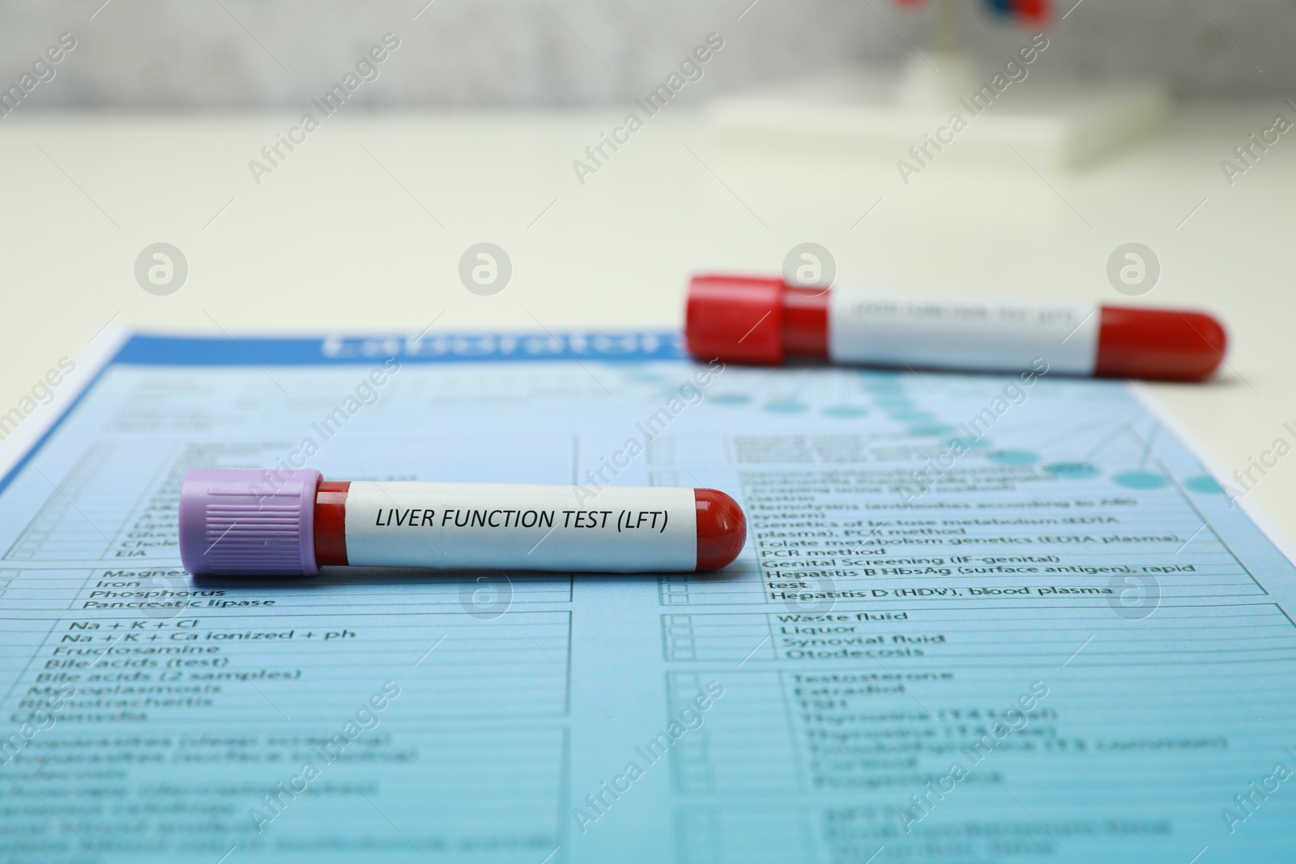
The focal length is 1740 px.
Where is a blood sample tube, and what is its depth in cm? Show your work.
Location: (445, 526)
Endpoints: (181, 522), (744, 530)
Size in pixels = √((744 − 181)² + (530 − 522)²) = 563 px
Actual size ≈ 8.3 cm
Depth = focal length × actual size ÷ size in pixels = 1740 × 8.3 ÷ 563 = 25.7 cm
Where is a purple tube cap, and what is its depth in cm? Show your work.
Location: (249, 522)
Endpoints: (181, 521), (314, 522)
Size in pixels = √((314 − 181)² + (522 − 521)²) = 133 px
Actual size ≈ 2.0 cm
Depth = focal length × actual size ÷ size in pixels = 1740 × 2.0 ÷ 133 = 26.2 cm
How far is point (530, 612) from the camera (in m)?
0.252
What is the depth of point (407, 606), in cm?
25.4
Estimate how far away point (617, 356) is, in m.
0.334
